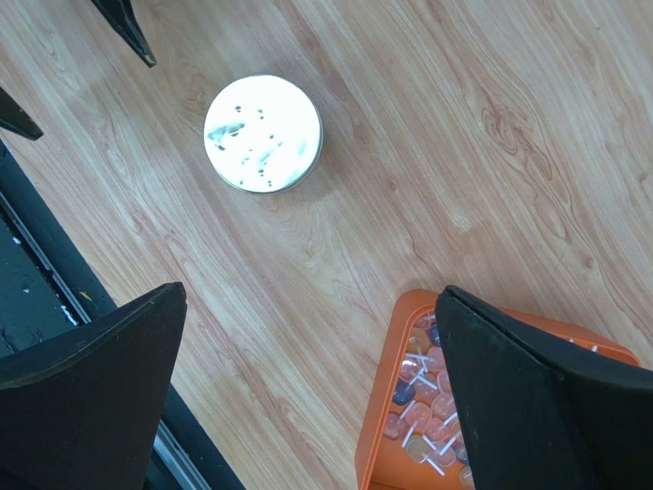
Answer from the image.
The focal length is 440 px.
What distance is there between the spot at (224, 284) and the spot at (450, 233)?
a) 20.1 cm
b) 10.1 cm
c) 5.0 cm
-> a
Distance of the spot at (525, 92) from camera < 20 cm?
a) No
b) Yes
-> a
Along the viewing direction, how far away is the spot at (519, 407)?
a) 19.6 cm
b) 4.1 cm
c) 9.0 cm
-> c
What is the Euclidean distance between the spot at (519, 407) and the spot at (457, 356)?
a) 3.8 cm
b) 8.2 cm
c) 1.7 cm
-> a
